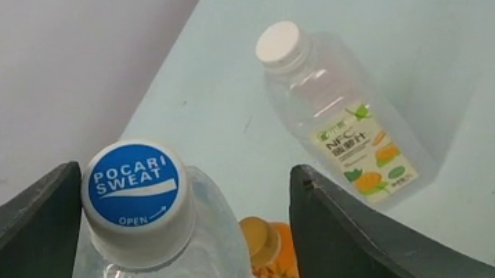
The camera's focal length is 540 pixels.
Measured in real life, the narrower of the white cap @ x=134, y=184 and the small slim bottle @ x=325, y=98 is the white cap.
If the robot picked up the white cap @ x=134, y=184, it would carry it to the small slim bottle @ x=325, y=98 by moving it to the right in the frame.
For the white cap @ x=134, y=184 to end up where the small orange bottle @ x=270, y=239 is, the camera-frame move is 8.5 centimetres right, 8.9 centimetres down and 32.5 centimetres forward.
